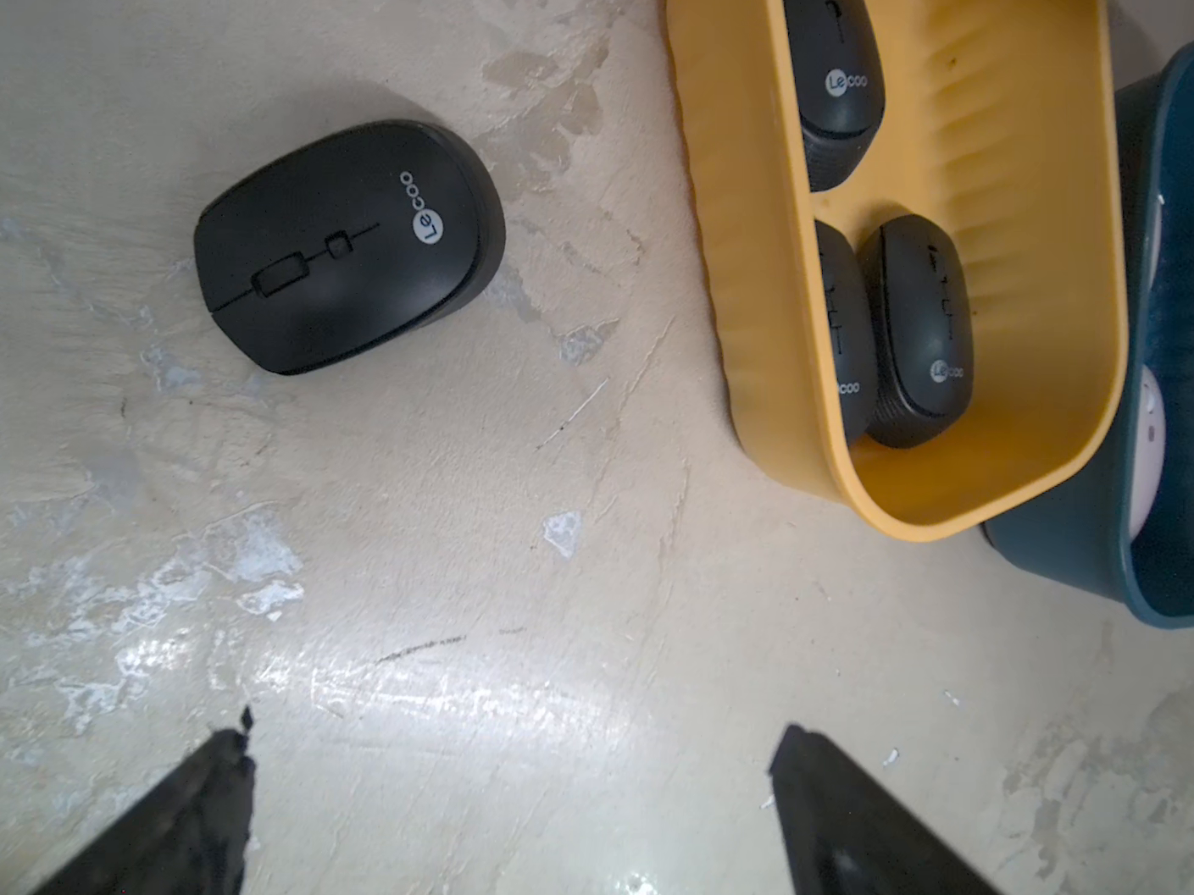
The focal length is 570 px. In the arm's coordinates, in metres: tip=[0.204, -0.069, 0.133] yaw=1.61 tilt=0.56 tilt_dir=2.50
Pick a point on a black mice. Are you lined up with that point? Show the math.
Black mice: pixel (352, 243)
Going straight down, the gripper lands at: (410, 577)
Gap right in the image ≈ -0.019 m
Gap up in the image ≈ 0.101 m
Image right, in the arm's axes = (cos(yaw), sin(yaw)) = (cos(1.61), sin(1.61)) = (-0.039, 0.999)
Image up, in the arm's axes = (-sin(yaw), cos(yaw)) = (-0.999, -0.039)
Move = gap right × image right + gap up × image up = -0.019 × (-0.039, 0.999) + 0.101 × (-0.999, -0.039) = (-0.100, -0.023) m
Goal = tip + move = (0.204, -0.069) + (-0.100, -0.023) = (0.104, -0.092) m
Length of the move = √((-0.100)² + (-0.023)²) = 0.103 m
Lined up (within 0.02 m)? 0.103 ≥ 0.02, so no
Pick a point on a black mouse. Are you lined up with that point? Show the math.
Black mouse: pixel (911, 260)
Going straight down, the gripper lands at: (410, 577)
Gap right in the image ≈ 0.214 m
Gap up in the image ≈ 0.116 m
Image right, in the arm's axes = (cos(yaw), sin(yaw)) = (cos(1.61), sin(1.61)) = (-0.039, 0.999)
Image up, in the arm's axes = (-sin(yaw), cos(yaw)) = (-0.999, -0.039)
Move = gap right × image right + gap up × image up = 0.214 × (-0.039, 0.999) + 0.116 × (-0.999, -0.039) = (-0.124, 0.209) m
Goal = tip + move = (0.204, -0.069) + (-0.124, 0.209) = (0.080, 0.140) m
Length of the move = √((-0.124)² + 0.209²) = 0.243 m
Lined up (within 0.02 m)? 0.243 ≥ 0.02, so no
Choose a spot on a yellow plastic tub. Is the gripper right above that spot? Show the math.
Yellow plastic tub: pixel (990, 154)
Going straight down, the gripper lands at: (410, 577)
Gap right in the image ≈ 0.250 m
Gap up in the image ≈ 0.160 m
Image right, in the arm's axes = (cos(yaw), sin(yaw)) = (cos(1.61), sin(1.61)) = (-0.039, 0.999)
Image up, in the arm's axes = (-sin(yaw), cos(yaw)) = (-0.999, -0.039)
Move = gap right × image right + gap up × image up = 0.250 × (-0.039, 0.999) + 0.160 × (-0.999, -0.039) = (-0.170, 0.244) m
Goal = tip + move = (0.204, -0.069) + (-0.170, 0.244) = (0.034, 0.175) m
Length of the move = √((-0.170)² + 0.244²) = 0.297 m
Lined up (within 0.02 m)? 0.297 ≥ 0.02, so no
